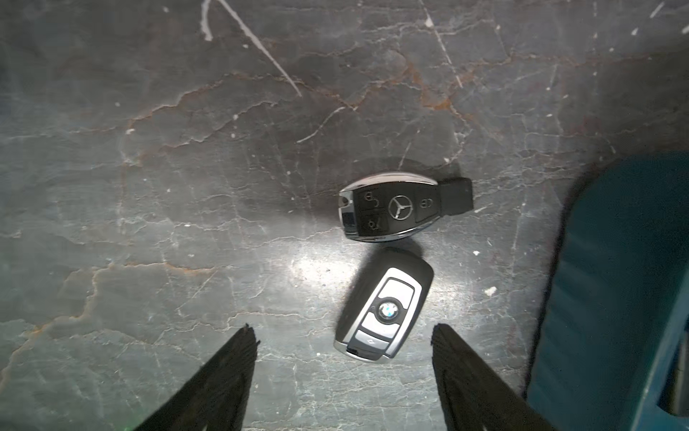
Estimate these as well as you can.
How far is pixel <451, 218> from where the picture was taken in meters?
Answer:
0.147 meters
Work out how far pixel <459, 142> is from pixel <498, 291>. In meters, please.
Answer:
0.094 meters
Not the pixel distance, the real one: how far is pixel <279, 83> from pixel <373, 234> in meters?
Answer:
0.094 meters
